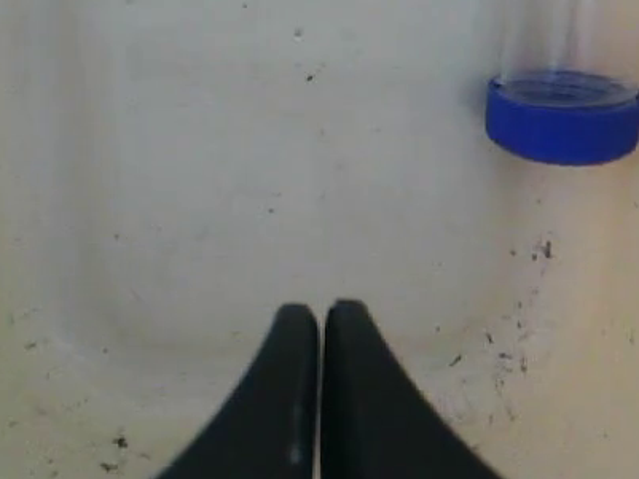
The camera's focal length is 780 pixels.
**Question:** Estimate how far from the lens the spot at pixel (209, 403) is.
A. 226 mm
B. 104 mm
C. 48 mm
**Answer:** A.

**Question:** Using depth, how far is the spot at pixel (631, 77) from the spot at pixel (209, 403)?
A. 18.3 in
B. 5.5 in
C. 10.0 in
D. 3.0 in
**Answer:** B.

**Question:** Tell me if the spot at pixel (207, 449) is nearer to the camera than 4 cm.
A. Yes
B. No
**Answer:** B.

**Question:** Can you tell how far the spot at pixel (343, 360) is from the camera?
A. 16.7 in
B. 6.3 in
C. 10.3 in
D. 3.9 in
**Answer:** D.

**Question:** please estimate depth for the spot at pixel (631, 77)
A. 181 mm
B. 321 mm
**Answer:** A.

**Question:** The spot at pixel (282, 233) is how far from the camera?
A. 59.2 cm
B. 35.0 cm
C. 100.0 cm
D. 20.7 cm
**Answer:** D.

